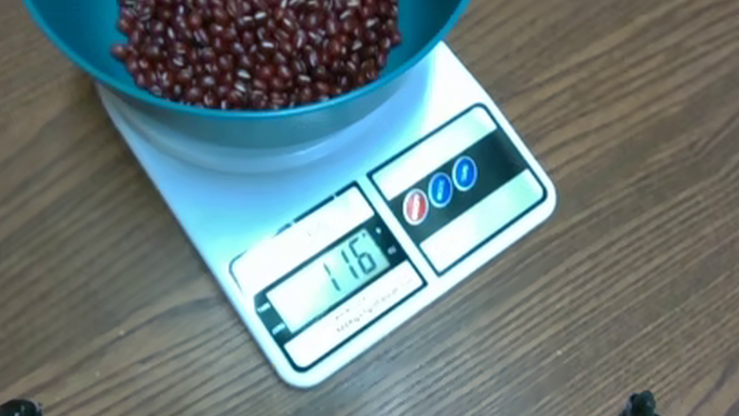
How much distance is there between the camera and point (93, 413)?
238 millimetres

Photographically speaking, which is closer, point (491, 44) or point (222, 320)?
point (222, 320)

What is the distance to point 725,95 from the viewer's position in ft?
1.071

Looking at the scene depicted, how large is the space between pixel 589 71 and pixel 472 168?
3.93 inches

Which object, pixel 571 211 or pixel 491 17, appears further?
pixel 491 17

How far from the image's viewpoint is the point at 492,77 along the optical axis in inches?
12.37

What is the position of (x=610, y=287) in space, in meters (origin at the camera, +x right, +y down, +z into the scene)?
(0.113, 0.038, 0.283)

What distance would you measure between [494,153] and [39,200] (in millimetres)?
213

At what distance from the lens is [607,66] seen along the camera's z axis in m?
0.324

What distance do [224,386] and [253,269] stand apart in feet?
0.171

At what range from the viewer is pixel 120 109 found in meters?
0.249

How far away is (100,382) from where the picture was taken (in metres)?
0.242

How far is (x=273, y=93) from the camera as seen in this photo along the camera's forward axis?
23.9cm

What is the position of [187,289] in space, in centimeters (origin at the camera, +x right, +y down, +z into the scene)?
(-8.2, 3.7, 26.0)

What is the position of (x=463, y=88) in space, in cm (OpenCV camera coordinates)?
(4.4, -5.6, 28.4)

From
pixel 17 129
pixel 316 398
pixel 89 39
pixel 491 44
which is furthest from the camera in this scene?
pixel 491 44

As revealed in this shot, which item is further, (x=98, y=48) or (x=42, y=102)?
(x=42, y=102)

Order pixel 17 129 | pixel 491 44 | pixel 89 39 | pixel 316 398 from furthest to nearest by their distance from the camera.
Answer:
pixel 491 44, pixel 17 129, pixel 316 398, pixel 89 39

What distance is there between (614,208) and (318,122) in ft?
0.561

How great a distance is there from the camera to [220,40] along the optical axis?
0.240 meters

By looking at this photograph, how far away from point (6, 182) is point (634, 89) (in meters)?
0.319

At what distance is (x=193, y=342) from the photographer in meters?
0.252

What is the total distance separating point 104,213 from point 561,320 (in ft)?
0.713
